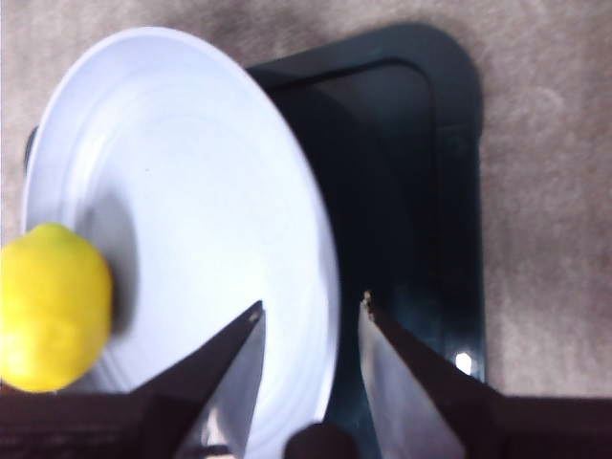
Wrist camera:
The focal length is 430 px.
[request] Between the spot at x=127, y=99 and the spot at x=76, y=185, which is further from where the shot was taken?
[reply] The spot at x=76, y=185
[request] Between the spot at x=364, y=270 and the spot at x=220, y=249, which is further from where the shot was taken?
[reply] The spot at x=220, y=249
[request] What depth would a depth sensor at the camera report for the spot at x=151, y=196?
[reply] 20.0 cm
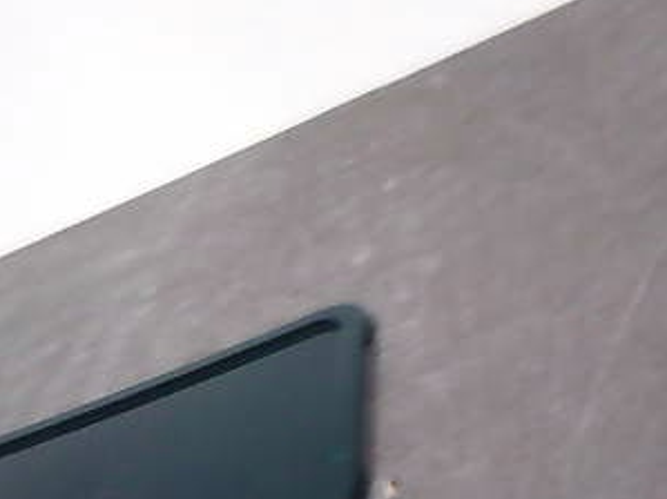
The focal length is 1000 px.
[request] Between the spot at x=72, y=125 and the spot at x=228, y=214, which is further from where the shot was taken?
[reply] The spot at x=72, y=125
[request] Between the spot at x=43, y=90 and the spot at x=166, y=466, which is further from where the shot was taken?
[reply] The spot at x=43, y=90
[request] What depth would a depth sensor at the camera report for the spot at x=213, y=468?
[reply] 40.8 cm
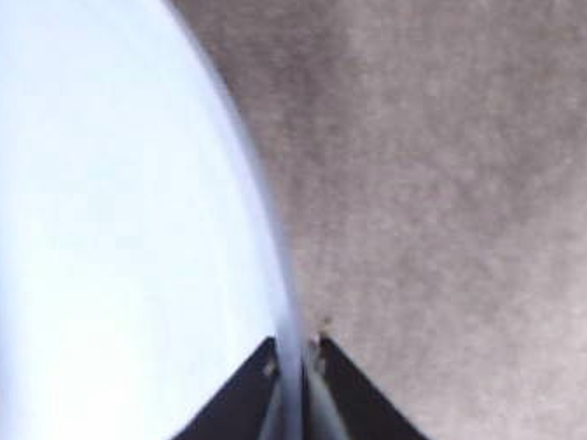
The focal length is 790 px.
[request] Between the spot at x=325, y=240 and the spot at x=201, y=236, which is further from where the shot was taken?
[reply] The spot at x=325, y=240
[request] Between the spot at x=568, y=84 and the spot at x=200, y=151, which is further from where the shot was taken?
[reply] The spot at x=568, y=84
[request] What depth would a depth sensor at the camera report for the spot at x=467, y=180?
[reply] 21.6 cm
